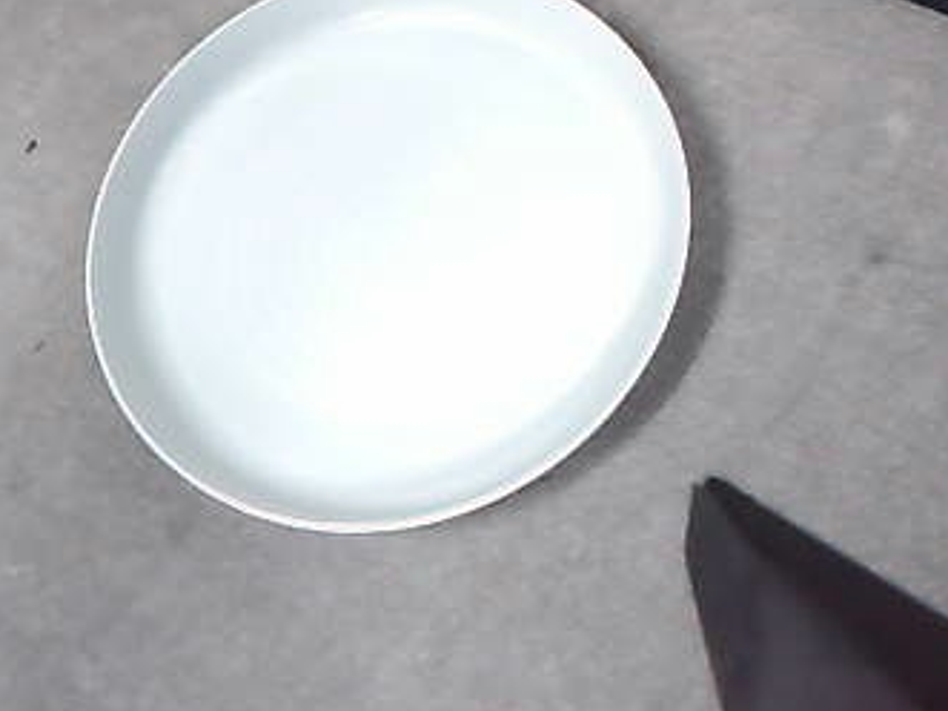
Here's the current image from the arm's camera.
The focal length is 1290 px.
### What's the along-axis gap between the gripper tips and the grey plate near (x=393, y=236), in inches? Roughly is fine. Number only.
10

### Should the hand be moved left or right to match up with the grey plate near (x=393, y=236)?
right

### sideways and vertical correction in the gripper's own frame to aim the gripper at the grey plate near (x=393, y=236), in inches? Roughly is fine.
1 to the right / 3 down

